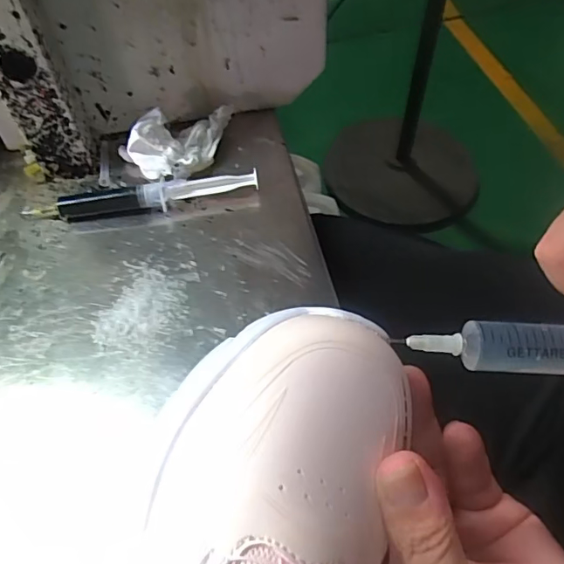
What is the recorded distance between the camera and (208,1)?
1.164 ft

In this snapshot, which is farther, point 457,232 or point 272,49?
point 457,232

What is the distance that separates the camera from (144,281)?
13.51 inches

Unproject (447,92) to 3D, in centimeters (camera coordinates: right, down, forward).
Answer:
(44.7, -51.1, 138.4)

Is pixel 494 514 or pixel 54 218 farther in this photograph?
pixel 54 218

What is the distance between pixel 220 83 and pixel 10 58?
5.96 inches

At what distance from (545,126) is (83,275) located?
56.16 inches

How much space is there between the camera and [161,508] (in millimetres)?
155

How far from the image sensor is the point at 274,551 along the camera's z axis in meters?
0.135

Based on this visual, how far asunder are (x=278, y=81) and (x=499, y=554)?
0.358 metres

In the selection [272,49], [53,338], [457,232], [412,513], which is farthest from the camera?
[457,232]

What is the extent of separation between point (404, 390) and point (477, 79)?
1.498 metres

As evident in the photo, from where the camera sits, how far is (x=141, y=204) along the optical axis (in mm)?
373

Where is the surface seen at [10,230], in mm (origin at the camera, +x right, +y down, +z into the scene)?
(-196, -37, 370)

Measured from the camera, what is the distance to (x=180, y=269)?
13.74 inches

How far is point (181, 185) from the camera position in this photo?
37.2cm

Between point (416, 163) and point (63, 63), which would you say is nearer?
point (63, 63)

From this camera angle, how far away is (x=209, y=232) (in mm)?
364

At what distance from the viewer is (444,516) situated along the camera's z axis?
16.1 cm

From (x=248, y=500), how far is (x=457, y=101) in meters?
1.440

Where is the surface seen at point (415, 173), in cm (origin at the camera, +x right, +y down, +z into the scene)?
(33.0, -26.9, 126.8)

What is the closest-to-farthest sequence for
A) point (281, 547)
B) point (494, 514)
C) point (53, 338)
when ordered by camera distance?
point (281, 547)
point (494, 514)
point (53, 338)

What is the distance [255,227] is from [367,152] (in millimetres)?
957
